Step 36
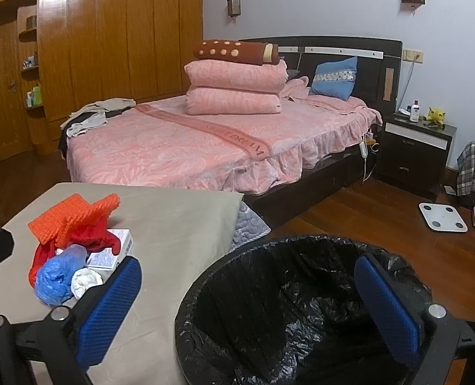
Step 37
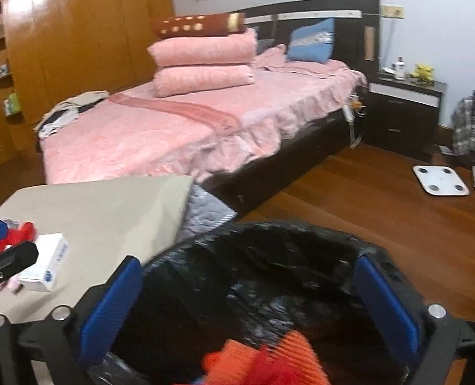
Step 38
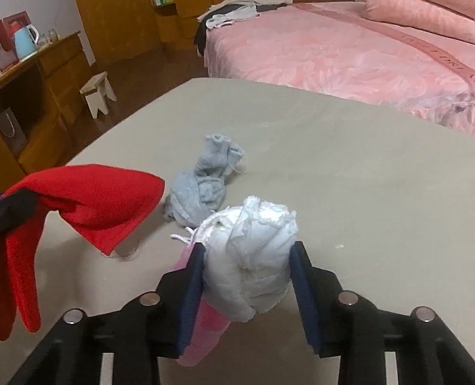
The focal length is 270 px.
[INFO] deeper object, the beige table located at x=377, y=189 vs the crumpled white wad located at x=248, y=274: the beige table
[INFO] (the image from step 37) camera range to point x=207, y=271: 0.350m
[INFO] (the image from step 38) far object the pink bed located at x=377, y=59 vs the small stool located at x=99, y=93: the small stool
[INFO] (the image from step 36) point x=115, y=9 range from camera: 2.447m
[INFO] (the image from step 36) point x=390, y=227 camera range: 1.248m
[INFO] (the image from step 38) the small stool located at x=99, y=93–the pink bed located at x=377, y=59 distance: 1.794m
